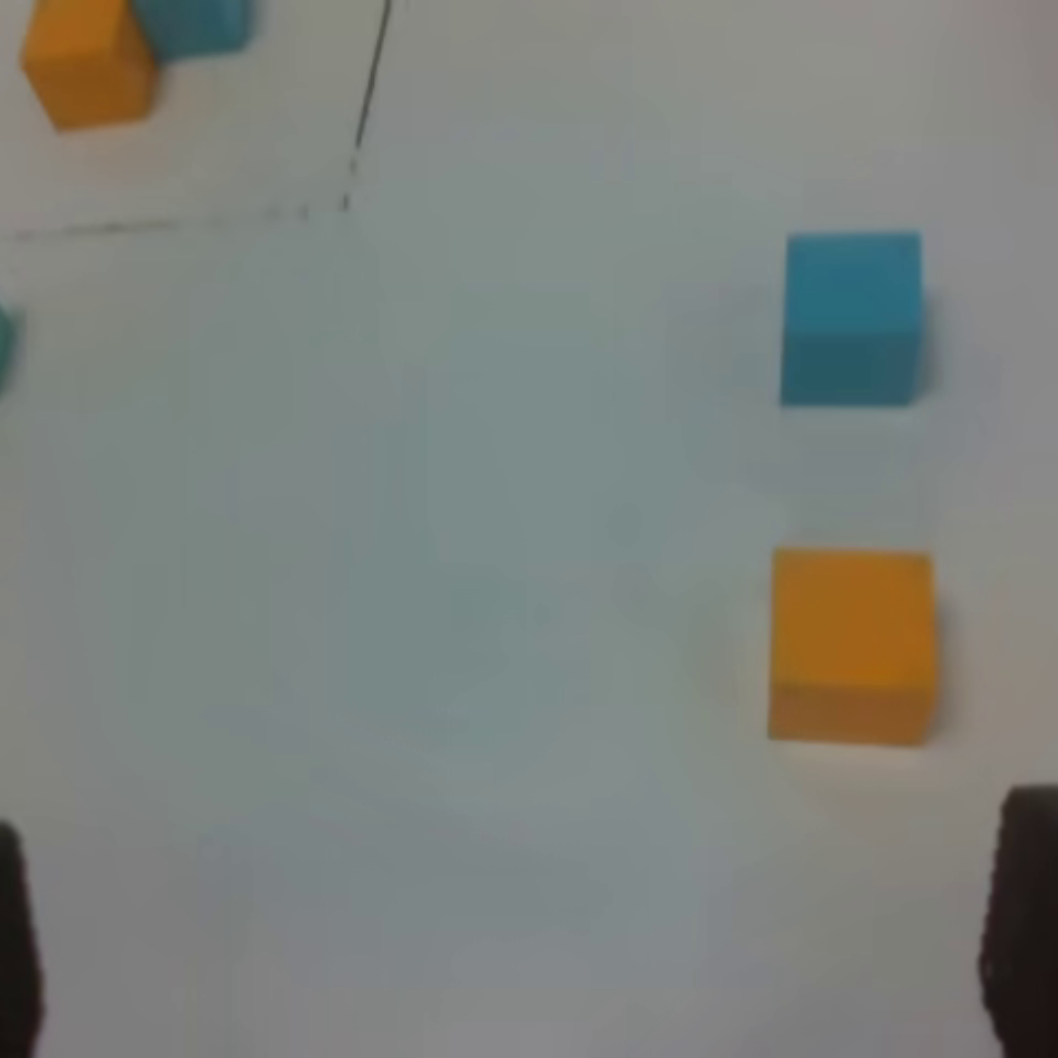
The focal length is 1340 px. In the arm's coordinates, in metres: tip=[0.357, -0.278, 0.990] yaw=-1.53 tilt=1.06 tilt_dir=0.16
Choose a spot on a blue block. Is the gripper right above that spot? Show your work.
Blue block: at (851, 320)
Where the gripper would land: below the image
Offset right in the image ≈ 0.089 m
Offset up in the image ≈ 0.240 m
Image right, in the arm's axes = (cos(yaw), sin(yaw)) = (cos(-1.53), sin(-1.53)) = (0.041, -0.999)
Image up, in the arm's axes = (-sin(yaw), cos(yaw)) = (0.999, 0.041)
Move = offset right × image right + offset up × image up = 0.089 × (0.041, -0.999) + 0.240 × (0.999, 0.041) = (0.243, -0.079) m
Goal = tip + move = (0.357, -0.278) + (0.243, -0.079) = (0.600, -0.357) m
Distance to move = √(0.243² + (-0.079)²) = 0.256 m
Lined up (within 0.02 m)? 0.256 ≥ 0.02, so no
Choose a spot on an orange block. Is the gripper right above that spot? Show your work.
Orange block: at (851, 644)
Where the gripper would land: below the image
Offset right in the image ≈ 0.068 m
Offset up in the image ≈ 0.133 m
Image right, in the arm's axes = (cos(yaw), sin(yaw)) = (cos(-1.53), sin(-1.53)) = (0.041, -0.999)
Image up, in the arm's axes = (-sin(yaw), cos(yaw)) = (0.999, 0.041)
Move = offset right × image right + offset up × image up = 0.068 × (0.041, -0.999) + 0.133 × (0.999, 0.041) = (0.136, -0.062) m
Goal = tip + move = (0.357, -0.278) + (0.136, -0.062) = (0.493, -0.340) m
Distance to move = √(0.136² + (-0.062)²) = 0.149 m
Lined up (within 0.02 m)? 0.149 ≥ 0.02, so no
